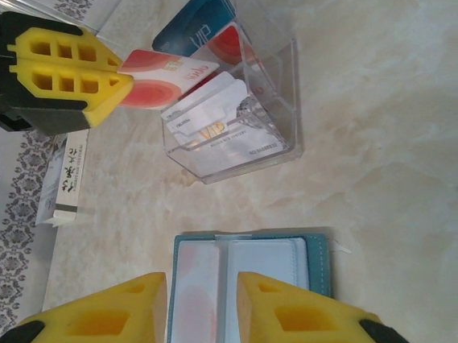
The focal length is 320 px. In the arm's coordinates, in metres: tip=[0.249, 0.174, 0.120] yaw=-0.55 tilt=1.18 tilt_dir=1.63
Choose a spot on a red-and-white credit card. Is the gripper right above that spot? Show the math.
Red-and-white credit card: at (164, 80)
Where the gripper would land: (384, 291)
Offset right in the picture ≈ -0.065 m
Offset up in the picture ≈ 0.127 m
Picture right, in the arm's axes = (cos(yaw), sin(yaw)) = (cos(-0.55), sin(-0.55)) = (0.853, -0.523)
Picture up, in the arm's axes = (-sin(yaw), cos(yaw)) = (0.523, 0.853)
Move = offset right * picture right + offset up * picture up = -0.065 * (0.853, -0.523) + 0.127 * (0.523, 0.853) = (0.011, 0.142) m
Goal = tip + move = (0.249, 0.174) + (0.011, 0.142) = (0.260, 0.316) m
Length of the move = sqrt(0.011^2 + 0.142^2) = 0.142 m
Lined up (within 0.02 m)? 0.142 >= 0.02, so no
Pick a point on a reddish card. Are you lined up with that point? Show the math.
Reddish card: at (194, 310)
Where the gripper would land: (384, 291)
Offset right in the picture ≈ -0.146 m
Offset up in the picture ≈ -0.009 m
Picture right, in the arm's axes = (cos(yaw), sin(yaw)) = (cos(-0.55), sin(-0.55)) = (0.853, -0.523)
Picture up, in the arm's axes = (-sin(yaw), cos(yaw)) = (0.523, 0.853)
Move = offset right * picture right + offset up * picture up = -0.146 * (0.853, -0.523) + (-0.009) * (0.523, 0.853) = (-0.129, 0.069) m
Goal = tip + move = (0.249, 0.174) + (-0.129, 0.069) = (0.120, 0.243) m
Length of the move = sqrt((-0.129)^2 + 0.069^2) = 0.146 m
Lined up (within 0.02 m)? 0.146 >= 0.02, so no
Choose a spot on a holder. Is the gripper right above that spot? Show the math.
Holder: at (315, 254)
Where the gripper would land: (384, 291)
Offset right in the picture ≈ -0.030 m
Offset up in the picture ≈ 0.020 m
Picture right, in the arm's axes = (cos(yaw), sin(yaw)) = (cos(-0.55), sin(-0.55)) = (0.853, -0.523)
Picture up, in the arm's axes = (-sin(yaw), cos(yaw)) = (0.523, 0.853)
Move = offset right * picture right + offset up * picture up = -0.030 * (0.853, -0.523) + 0.020 * (0.523, 0.853) = (-0.015, 0.033) m
Goal = tip + move = (0.249, 0.174) + (-0.015, 0.033) = (0.234, 0.207) m
Length of the move = sqrt((-0.015)^2 + 0.033^2) = 0.036 m
Lined up (within 0.02 m)? 0.036 >= 0.02, so no
